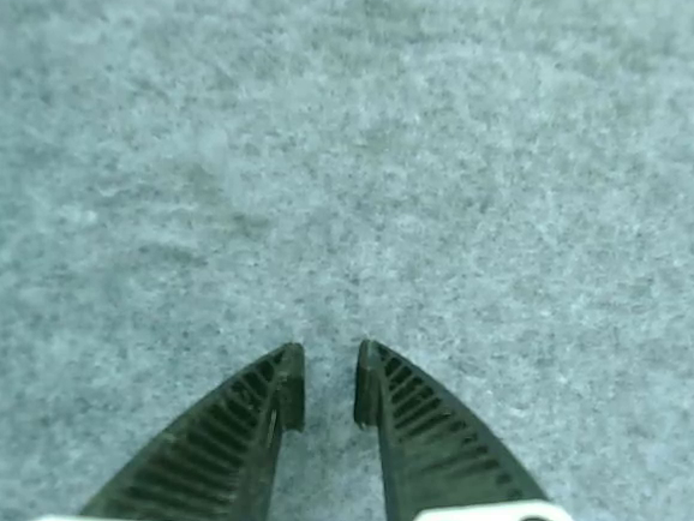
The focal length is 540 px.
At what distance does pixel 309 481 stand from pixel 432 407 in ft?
0.167

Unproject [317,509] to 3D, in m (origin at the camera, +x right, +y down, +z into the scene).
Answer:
(-0.008, 0.064, 0.141)

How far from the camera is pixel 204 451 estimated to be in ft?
0.308

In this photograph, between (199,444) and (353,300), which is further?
(353,300)

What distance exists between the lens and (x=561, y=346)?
171 millimetres

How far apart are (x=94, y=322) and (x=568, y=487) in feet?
0.477

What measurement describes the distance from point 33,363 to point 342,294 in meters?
0.087

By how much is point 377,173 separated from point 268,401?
88mm

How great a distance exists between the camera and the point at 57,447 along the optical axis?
0.132 m

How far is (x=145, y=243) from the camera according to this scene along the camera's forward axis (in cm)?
15.6

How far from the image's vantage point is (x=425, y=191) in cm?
17.4

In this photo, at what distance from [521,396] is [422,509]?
0.308 ft

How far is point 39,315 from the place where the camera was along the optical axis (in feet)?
0.484

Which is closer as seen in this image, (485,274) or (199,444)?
(199,444)

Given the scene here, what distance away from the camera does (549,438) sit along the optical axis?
16.6 cm

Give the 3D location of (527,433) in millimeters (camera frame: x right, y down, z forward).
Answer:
(54, 52, 165)

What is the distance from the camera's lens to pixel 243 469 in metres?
0.091

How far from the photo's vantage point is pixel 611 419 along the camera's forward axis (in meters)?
0.170

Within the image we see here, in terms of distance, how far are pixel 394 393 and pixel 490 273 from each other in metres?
0.073

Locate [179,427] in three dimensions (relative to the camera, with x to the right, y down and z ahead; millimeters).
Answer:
(-30, 30, 98)

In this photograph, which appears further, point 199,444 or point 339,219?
point 339,219
